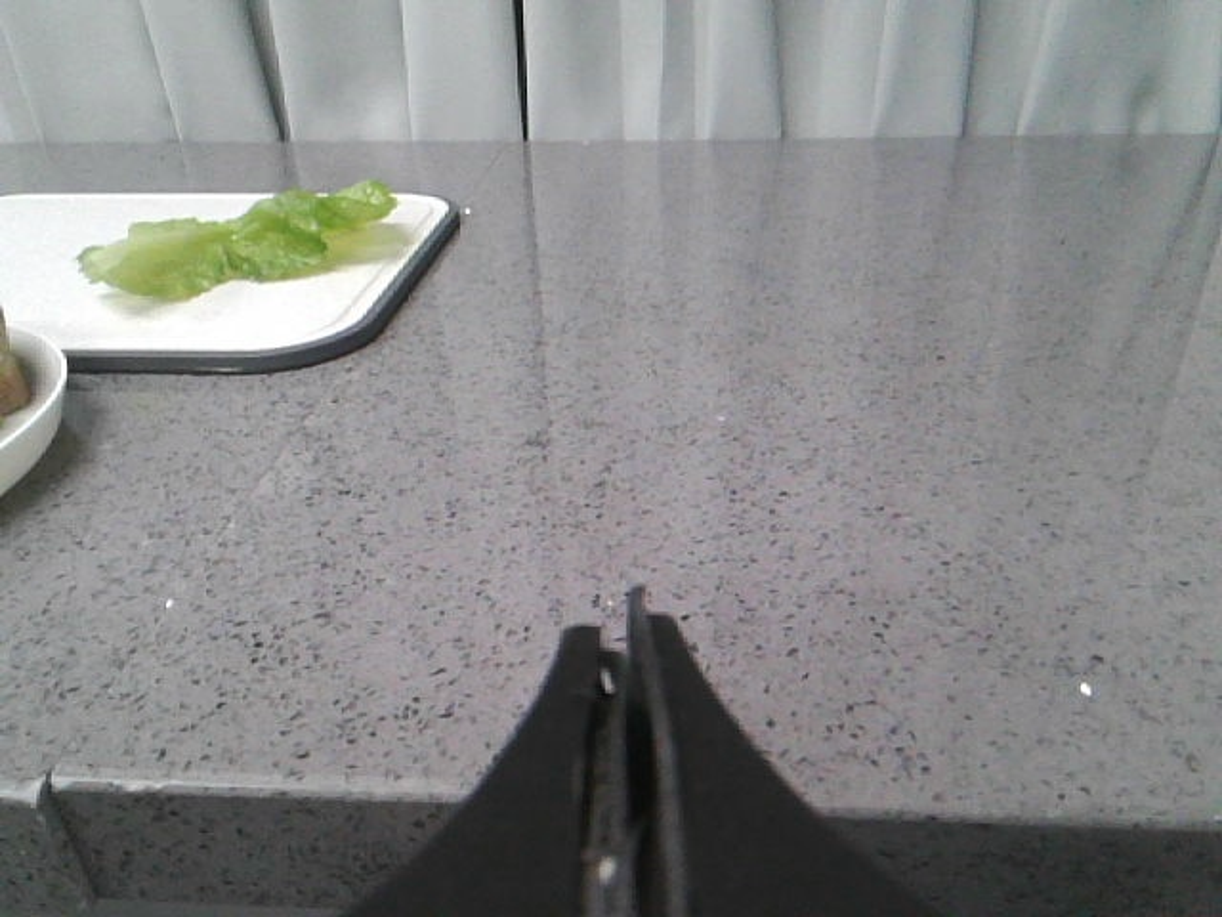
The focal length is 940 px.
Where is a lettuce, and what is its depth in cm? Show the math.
Position in the image: (172, 258)
Edge pixels: (88, 276), (387, 213)
Span in the image = sqrt((387 - 88)^2 + (276 - 213)^2) = 306 px
Physical span: about 14.2 cm
Distance = focal length * physical span / span in the image = 940 * 14.2 / 306 = 43.6 cm
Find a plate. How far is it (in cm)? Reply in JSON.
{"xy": [44, 373], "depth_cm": 34.2}
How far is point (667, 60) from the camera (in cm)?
70.5
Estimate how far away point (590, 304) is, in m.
0.432
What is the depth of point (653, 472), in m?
0.300
